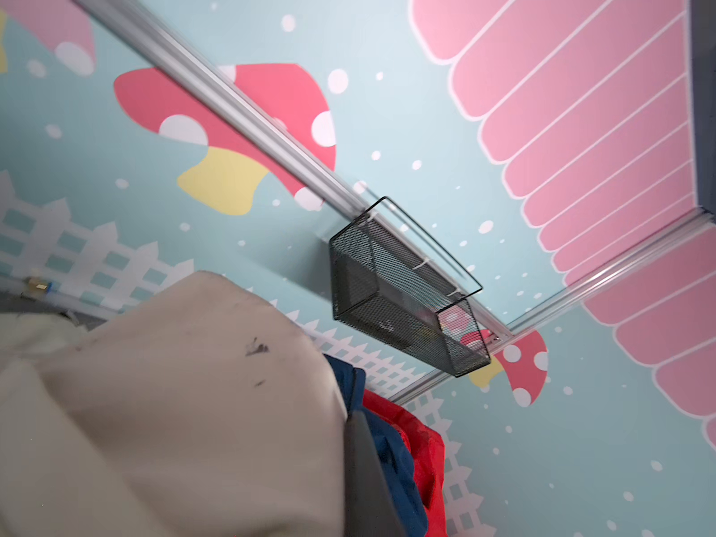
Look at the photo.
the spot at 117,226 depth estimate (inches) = 17.0
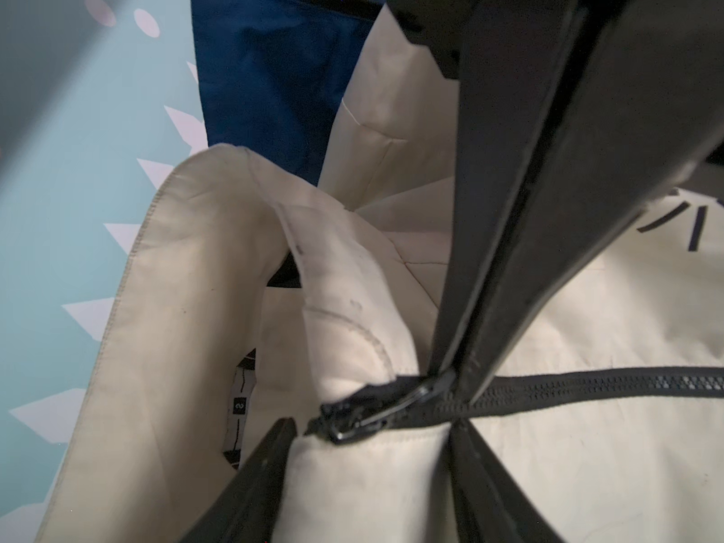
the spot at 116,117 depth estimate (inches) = 9.9
